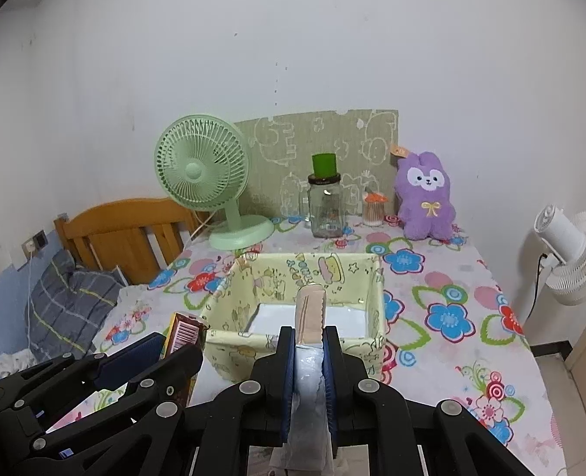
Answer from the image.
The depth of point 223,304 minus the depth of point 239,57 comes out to -26.3 cm.
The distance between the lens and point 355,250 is 54.7 cm.
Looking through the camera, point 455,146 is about 56.8 cm away.
